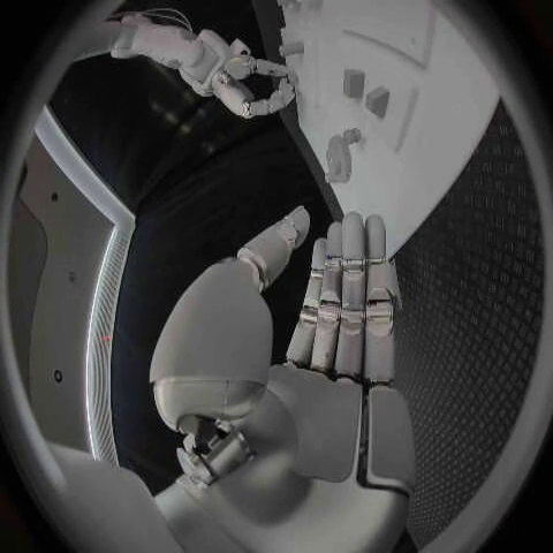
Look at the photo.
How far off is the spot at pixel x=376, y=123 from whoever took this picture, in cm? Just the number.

10.2

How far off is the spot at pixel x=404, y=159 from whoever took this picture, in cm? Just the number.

9.4

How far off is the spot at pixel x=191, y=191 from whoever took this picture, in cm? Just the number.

123.3

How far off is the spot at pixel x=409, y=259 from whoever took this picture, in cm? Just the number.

13.2

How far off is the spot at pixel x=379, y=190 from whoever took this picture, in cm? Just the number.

14.7

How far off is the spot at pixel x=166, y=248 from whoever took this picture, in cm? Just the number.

110.6

